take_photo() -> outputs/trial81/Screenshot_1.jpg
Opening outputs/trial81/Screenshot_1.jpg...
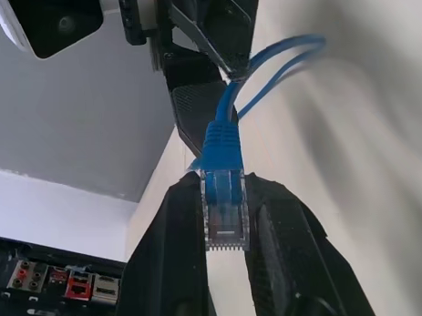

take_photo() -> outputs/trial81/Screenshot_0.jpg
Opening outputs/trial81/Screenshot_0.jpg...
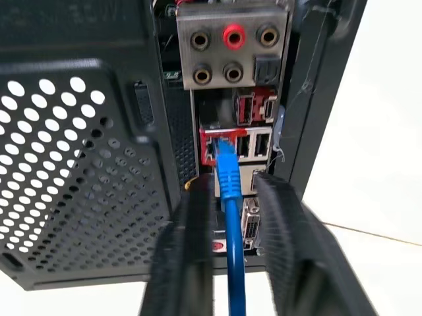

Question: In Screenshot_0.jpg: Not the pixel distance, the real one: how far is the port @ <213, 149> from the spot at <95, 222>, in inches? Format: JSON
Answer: {"estimate_in": 3.1}

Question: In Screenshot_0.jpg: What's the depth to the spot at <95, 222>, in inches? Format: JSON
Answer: {"estimate_in": 5.6}

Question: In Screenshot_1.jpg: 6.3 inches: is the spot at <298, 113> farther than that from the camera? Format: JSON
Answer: {"estimate": true}

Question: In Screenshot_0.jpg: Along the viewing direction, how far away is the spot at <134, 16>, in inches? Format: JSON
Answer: {"estimate_in": 3.3}

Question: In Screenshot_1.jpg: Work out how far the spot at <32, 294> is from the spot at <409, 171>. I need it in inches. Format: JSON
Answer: {"estimate_in": 10.5}

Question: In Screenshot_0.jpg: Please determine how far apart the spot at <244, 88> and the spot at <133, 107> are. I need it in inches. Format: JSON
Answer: {"estimate_in": 1.8}

